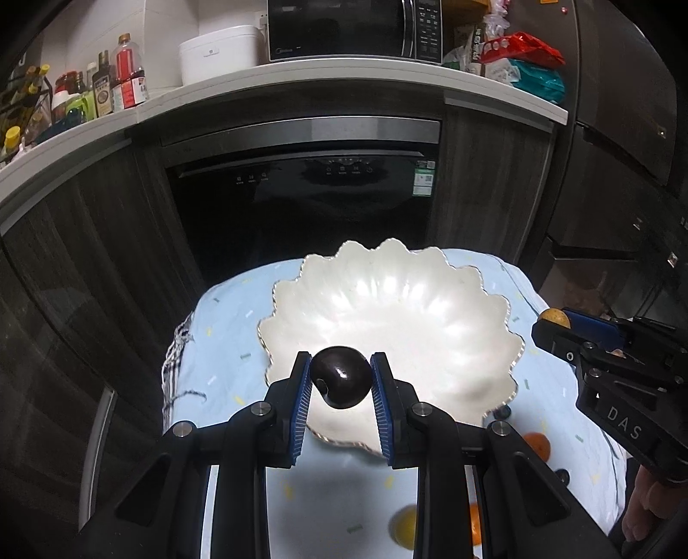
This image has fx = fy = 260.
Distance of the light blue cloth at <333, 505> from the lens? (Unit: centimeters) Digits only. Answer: 18.6
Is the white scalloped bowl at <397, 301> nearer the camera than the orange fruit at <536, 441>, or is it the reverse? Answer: orange fruit
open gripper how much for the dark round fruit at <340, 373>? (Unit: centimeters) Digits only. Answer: 2.5
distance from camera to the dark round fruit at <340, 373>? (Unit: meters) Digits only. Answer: 0.106
